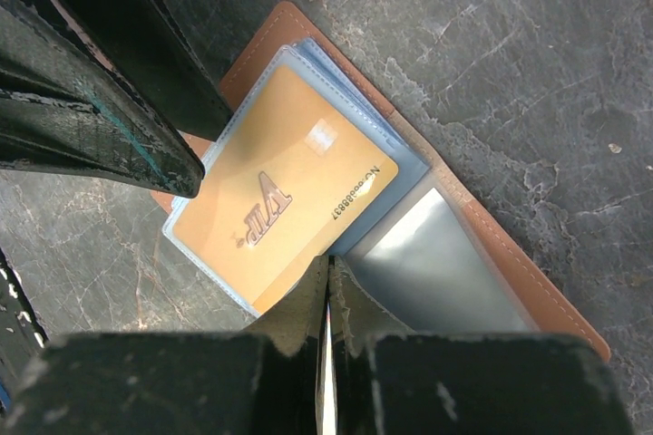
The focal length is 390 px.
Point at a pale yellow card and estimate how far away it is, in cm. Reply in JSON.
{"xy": [300, 171], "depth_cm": 14.0}
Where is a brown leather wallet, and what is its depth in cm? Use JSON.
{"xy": [287, 27], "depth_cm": 14.4}
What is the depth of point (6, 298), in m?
0.239
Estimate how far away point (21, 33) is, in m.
0.091
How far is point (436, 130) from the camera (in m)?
0.136
